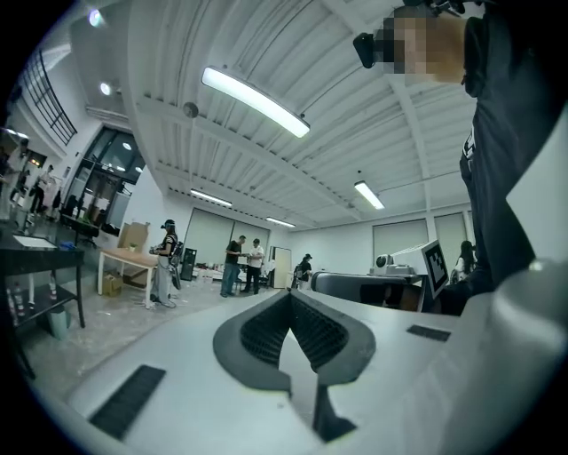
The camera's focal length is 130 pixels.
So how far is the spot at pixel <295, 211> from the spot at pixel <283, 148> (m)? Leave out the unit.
2.7

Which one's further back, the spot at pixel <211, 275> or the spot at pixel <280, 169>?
spot at pixel <211, 275>

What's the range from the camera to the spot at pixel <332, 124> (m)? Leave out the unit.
1.5

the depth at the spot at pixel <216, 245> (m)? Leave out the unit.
4.7

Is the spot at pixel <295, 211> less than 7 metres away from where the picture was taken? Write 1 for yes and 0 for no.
1

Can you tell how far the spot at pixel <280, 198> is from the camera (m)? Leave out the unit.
3.7

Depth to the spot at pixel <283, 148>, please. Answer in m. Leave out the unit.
2.0

